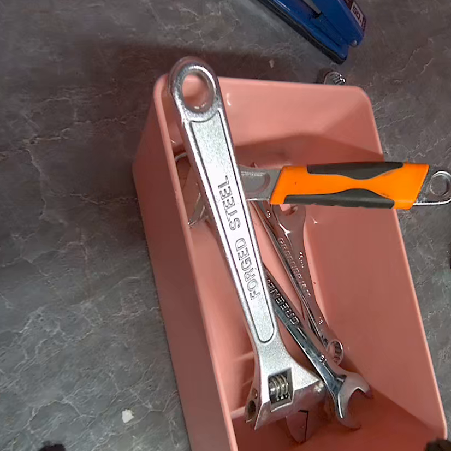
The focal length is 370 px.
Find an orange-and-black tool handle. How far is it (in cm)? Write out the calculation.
Position in the image: (378, 184)
Endpoints: (277, 181), (422, 186)
Size in pixels = sqrt((422 - 277)**2 + (186 - 181)**2) = 145 px
Real size ~ 9.4 cm
Distance = focal length * real size / size in pixels = 370 * 9.4 / 145 = 24.0 cm
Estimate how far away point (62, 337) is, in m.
0.21
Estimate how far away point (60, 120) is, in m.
0.23
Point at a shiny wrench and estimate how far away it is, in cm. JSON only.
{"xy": [288, 389], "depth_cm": 25.6}
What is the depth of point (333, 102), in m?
0.25
